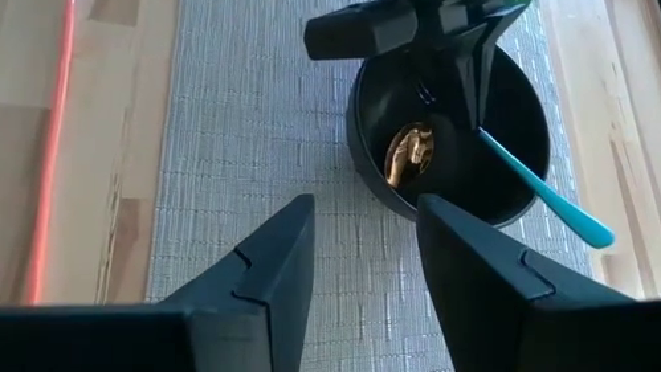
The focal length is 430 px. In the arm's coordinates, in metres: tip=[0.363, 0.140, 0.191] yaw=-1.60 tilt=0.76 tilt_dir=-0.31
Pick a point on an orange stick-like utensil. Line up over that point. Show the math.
Orange stick-like utensil: at (56, 125)
Going straight down, the gripper lands at: (268, 269)
Error right in the image ≈ -0.144 m
Error up in the image ≈ 0.085 m
Image right, in the arm's axes = (cos(yaw), sin(yaw)) = (cos(-1.60), sin(-1.60)) = (-0.029, -1.000)
Image up, in the arm's axes = (-sin(yaw), cos(yaw)) = (1.000, -0.029)
Move = error right · image right + error up · image up = -0.144 · (-0.029, -1.000) + 0.085 · (1.000, -0.029) = (0.089, 0.142) m
Goal = tip + move = (0.363, 0.140) + (0.089, 0.142) = (0.452, 0.282) m
Length of the move = √(0.089² + 0.142²) = 0.168 m
Already lined up (within 0.02 m)? 0.168 ≥ 0.02, so no
